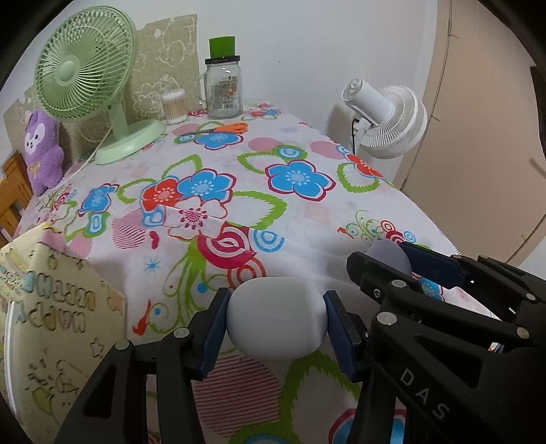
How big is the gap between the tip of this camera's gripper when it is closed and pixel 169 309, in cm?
8.4

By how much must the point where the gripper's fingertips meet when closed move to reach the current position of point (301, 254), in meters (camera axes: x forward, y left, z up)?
(0.045, -0.022, 0.021)

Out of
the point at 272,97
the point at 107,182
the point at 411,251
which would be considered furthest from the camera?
the point at 272,97

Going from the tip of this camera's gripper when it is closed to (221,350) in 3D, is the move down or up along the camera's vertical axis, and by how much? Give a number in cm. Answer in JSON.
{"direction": "down", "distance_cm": 4.1}

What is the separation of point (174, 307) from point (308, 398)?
0.12 meters

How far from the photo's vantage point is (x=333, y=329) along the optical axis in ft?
0.29

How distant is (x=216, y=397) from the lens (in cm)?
10.3

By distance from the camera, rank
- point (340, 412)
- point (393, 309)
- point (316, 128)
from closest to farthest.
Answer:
point (393, 309) → point (340, 412) → point (316, 128)

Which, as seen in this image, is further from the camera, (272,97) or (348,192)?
(272,97)

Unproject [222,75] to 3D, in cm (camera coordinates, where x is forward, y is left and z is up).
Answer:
(31.4, 10.4, 32.2)

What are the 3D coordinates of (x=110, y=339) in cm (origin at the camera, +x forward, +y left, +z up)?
(9.7, 11.1, -6.8)

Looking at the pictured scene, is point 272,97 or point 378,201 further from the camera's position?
point 272,97

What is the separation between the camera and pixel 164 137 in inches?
13.32

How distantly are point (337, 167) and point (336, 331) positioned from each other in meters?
0.24

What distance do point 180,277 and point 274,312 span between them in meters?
0.10

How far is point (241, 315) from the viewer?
100 millimetres

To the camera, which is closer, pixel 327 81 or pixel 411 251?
pixel 411 251

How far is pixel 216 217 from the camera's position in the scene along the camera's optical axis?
0.20 meters

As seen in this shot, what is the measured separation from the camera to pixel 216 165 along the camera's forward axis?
0.26m

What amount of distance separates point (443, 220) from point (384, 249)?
1.14 m

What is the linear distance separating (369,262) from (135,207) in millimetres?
247

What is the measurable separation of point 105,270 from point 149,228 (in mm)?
65

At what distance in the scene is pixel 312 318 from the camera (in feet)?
0.33

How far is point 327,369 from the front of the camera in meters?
0.12

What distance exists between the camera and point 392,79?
59.4cm

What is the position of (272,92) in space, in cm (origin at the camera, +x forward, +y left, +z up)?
(51.4, 0.7, 43.4)

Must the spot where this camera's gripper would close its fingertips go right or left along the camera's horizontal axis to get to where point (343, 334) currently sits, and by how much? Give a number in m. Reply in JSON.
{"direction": "right", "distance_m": 0.027}
